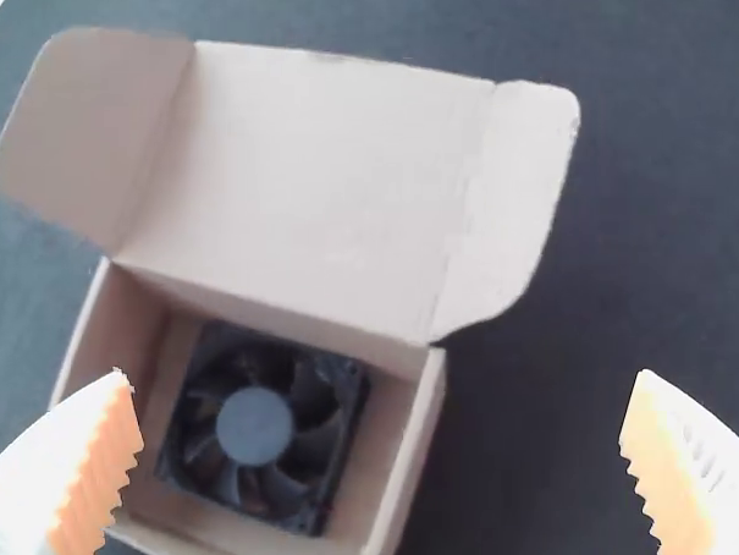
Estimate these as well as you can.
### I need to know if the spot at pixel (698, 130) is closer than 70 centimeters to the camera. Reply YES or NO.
YES.

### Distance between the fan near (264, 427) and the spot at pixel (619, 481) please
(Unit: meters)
Around 0.194 meters.

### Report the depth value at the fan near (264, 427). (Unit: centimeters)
Around 33.4 centimeters.

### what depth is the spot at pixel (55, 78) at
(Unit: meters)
Around 0.277 meters.

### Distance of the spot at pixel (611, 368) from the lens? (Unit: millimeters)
Around 355 millimeters.

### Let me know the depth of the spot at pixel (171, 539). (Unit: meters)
Around 0.321 meters.

